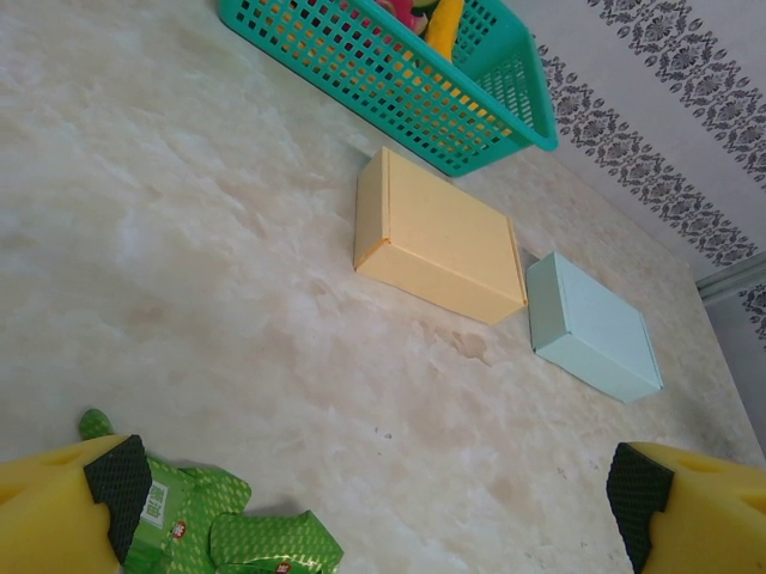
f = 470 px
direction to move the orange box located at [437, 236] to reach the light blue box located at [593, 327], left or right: right
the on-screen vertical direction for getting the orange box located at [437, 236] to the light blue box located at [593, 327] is down
